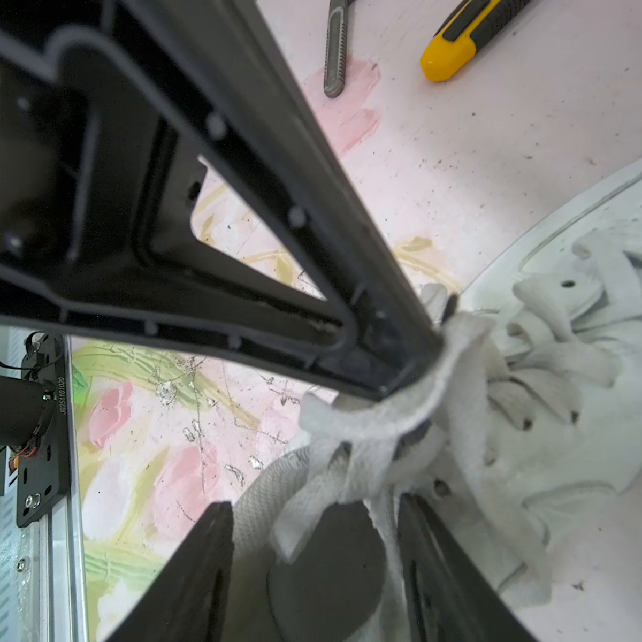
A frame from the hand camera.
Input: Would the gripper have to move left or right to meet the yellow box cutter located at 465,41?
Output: right
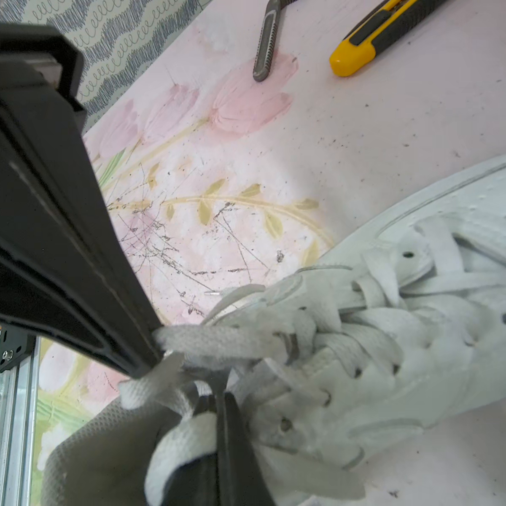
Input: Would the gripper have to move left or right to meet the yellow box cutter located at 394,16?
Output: right
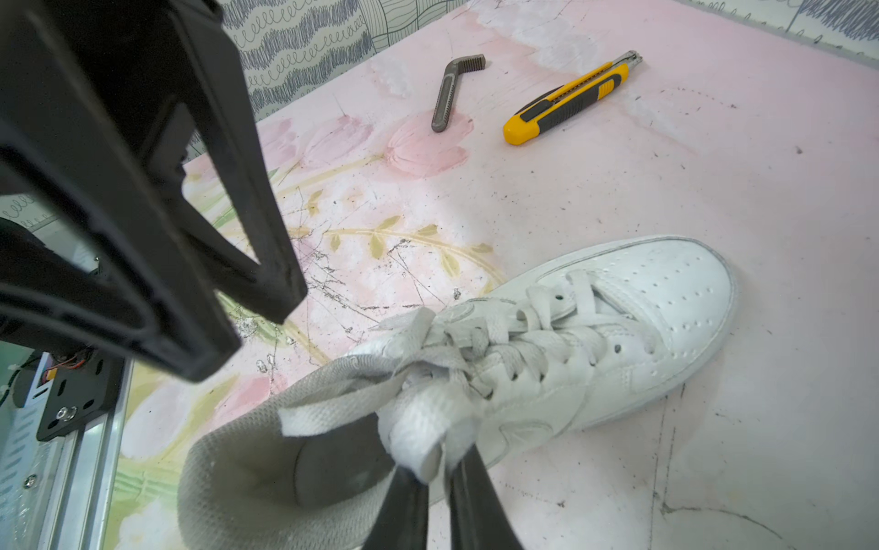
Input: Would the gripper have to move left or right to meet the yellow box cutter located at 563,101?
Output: right
